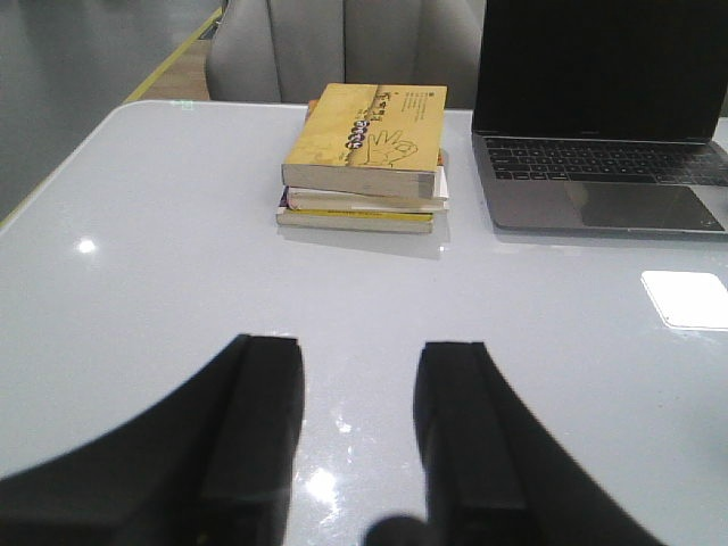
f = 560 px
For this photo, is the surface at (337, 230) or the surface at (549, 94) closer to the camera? The surface at (337, 230)
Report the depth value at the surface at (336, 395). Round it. About 39 cm
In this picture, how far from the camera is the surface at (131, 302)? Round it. About 46 cm
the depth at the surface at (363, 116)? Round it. About 61 cm
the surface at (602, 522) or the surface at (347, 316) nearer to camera The surface at (602, 522)
